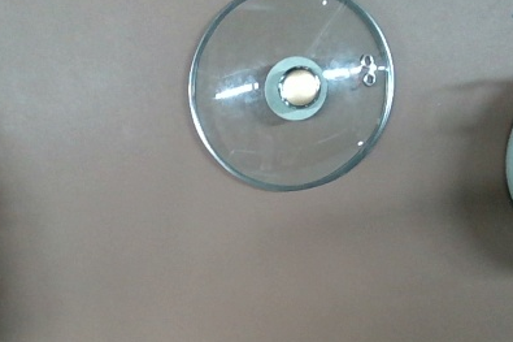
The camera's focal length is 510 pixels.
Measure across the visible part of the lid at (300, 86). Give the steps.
Real size ≈ 24.0 cm
Edge pixels: (190, 86), (392, 86)
Size in pixels = 392 - 190 = 202 px
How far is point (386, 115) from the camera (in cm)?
59.9
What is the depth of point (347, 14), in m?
0.578
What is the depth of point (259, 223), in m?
0.630
